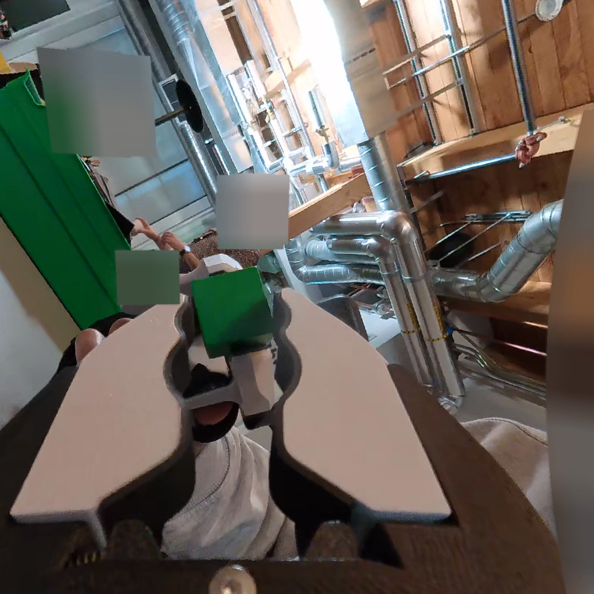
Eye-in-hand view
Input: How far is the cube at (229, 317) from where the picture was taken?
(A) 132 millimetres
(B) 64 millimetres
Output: (A) 132 millimetres
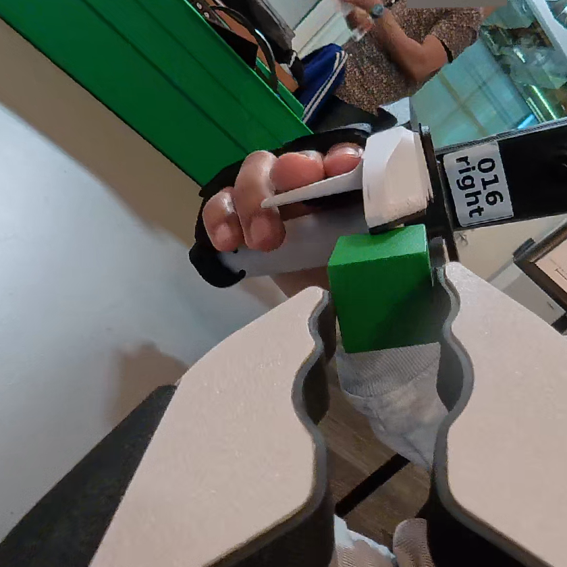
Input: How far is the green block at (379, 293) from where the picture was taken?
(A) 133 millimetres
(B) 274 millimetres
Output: (A) 133 millimetres
